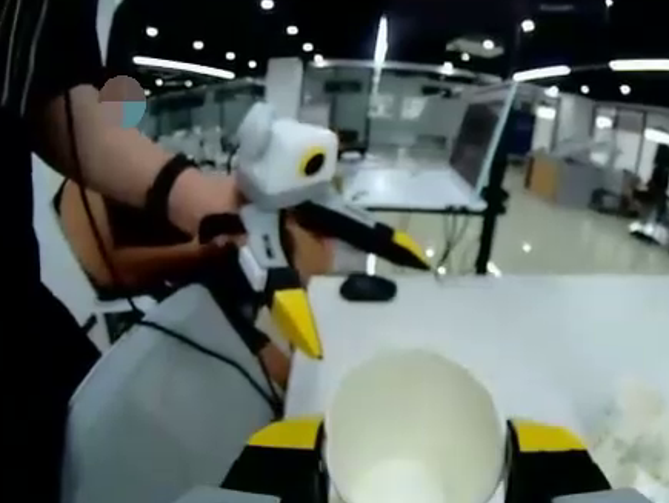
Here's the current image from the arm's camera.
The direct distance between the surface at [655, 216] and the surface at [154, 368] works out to 5.46 meters.
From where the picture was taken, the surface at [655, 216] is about 2.97 meters away.
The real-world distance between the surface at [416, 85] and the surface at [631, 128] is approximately 3.90 meters.
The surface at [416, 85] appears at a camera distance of 5.34 meters.
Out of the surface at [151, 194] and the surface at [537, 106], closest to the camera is the surface at [151, 194].
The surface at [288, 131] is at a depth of 0.24 meters.
